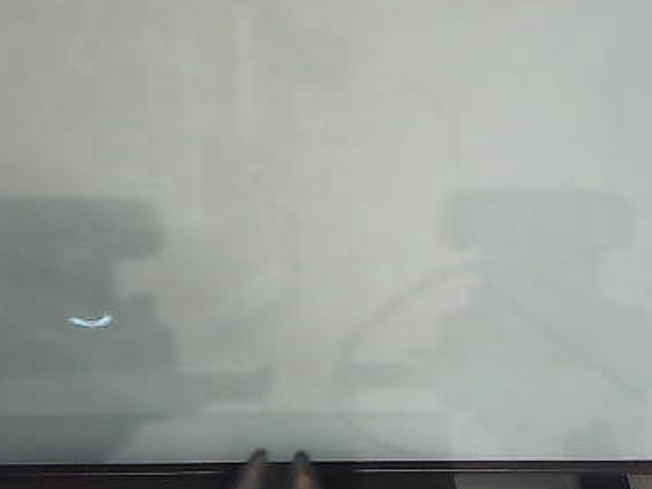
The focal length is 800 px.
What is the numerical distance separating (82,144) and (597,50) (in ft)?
0.684

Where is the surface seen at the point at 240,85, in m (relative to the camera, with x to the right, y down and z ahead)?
(-0.034, -0.062, 0.311)

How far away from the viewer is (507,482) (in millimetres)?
541

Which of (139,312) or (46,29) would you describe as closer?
(46,29)

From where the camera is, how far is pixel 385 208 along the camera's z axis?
36.1 cm

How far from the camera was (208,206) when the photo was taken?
14.02 inches

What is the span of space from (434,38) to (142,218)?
0.152 metres

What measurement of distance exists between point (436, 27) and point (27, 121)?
16.4 centimetres

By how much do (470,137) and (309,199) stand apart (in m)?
0.076

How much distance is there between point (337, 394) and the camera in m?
0.460

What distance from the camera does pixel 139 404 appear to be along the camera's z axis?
45.8cm

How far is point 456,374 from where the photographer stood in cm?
45.3

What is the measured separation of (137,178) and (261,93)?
6.9cm

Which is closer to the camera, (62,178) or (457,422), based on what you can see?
(62,178)

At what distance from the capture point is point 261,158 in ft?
1.109

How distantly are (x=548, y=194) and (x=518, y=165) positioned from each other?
24 millimetres

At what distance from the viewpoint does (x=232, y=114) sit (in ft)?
1.052

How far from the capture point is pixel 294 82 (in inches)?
12.20

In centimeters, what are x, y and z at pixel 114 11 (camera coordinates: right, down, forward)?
(-7.6, -8.4, 28.6)

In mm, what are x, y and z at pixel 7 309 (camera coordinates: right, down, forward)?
(-152, 30, 399)
